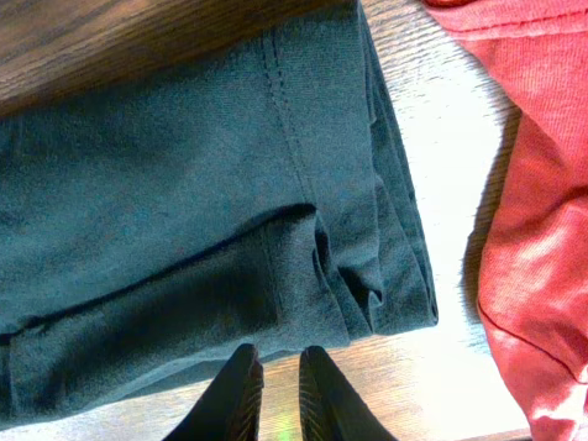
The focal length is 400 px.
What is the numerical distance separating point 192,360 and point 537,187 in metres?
0.153

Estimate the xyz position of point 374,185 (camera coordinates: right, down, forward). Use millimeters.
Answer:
(28, -12, 141)

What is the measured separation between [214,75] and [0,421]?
20.0 cm

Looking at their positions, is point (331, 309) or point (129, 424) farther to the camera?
point (129, 424)

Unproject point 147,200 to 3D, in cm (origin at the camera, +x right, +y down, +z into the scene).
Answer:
(-5.1, -0.7, 13.9)

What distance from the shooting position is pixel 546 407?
0.570ft

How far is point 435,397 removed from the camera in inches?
9.48

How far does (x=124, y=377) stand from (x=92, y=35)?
137mm

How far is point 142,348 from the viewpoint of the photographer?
16.9 cm

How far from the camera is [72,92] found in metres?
0.130

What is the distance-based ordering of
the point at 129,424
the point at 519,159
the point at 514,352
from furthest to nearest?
the point at 129,424, the point at 514,352, the point at 519,159

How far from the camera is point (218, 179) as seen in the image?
0.446 ft

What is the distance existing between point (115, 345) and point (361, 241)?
11.5 cm

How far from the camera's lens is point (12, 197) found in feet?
0.446

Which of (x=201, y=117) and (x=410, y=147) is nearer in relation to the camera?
(x=201, y=117)

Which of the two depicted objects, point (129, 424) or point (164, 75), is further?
point (129, 424)

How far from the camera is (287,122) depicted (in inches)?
4.82

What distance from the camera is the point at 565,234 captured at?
0.140 m

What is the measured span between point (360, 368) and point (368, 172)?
131mm

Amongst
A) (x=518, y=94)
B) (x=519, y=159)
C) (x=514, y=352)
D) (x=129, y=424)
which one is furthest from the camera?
(x=129, y=424)

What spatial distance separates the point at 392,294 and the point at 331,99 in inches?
3.53

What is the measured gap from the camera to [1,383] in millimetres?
185

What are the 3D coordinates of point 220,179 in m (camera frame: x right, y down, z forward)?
(-0.025, -0.014, 0.136)
